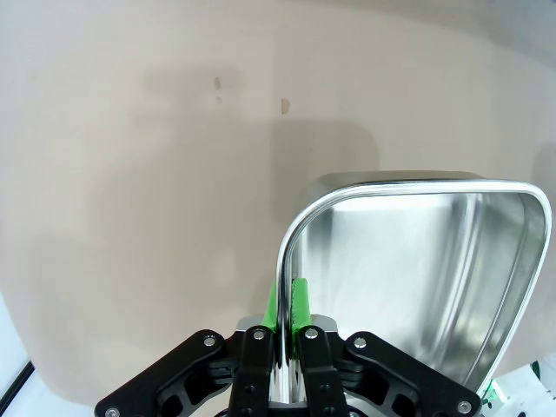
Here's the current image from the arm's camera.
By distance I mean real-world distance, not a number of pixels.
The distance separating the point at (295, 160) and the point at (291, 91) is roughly 5.9 centimeters.
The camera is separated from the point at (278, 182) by 27.4 centimeters.
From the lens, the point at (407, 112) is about 26.0 centimeters away.
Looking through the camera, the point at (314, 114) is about 25.7 centimeters away.
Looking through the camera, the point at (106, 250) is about 28.4 centimeters away.
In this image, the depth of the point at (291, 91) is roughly 25.0 centimeters.
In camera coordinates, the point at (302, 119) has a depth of 25.8 centimeters.
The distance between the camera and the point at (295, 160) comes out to 26.9 centimeters.
